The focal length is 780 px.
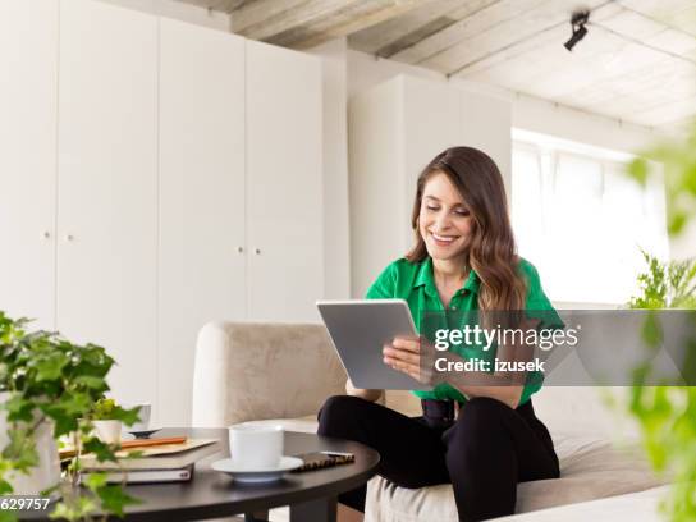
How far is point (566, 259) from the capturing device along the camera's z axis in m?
6.70

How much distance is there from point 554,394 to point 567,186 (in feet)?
15.8

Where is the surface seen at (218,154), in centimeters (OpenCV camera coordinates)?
(-68, -56, 409)

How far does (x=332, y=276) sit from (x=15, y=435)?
4.06 m

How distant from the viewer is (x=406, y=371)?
5.07 ft

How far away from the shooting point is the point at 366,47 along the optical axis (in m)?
5.32

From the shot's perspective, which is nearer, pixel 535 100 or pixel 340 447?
pixel 340 447

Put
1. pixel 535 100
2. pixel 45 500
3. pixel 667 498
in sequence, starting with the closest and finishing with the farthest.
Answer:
1. pixel 667 498
2. pixel 45 500
3. pixel 535 100

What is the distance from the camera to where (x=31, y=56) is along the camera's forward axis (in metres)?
3.49

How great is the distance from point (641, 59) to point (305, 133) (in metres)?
2.68

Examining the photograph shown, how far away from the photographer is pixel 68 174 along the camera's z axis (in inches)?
140

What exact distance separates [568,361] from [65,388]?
74.5 inches

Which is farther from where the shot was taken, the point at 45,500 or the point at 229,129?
the point at 229,129

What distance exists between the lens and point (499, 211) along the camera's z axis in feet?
6.10

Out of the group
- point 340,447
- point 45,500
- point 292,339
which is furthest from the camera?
point 292,339

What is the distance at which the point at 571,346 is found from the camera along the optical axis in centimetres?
234

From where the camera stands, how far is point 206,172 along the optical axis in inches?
159

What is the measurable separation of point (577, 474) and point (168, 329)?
100 inches

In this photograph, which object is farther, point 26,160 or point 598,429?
point 26,160

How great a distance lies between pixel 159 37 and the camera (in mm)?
3920

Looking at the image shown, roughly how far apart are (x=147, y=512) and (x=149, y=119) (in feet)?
10.5

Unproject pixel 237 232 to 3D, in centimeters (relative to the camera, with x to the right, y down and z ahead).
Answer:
(-59, -15, 414)

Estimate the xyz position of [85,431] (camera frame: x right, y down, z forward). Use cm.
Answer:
(-24, 15, 71)
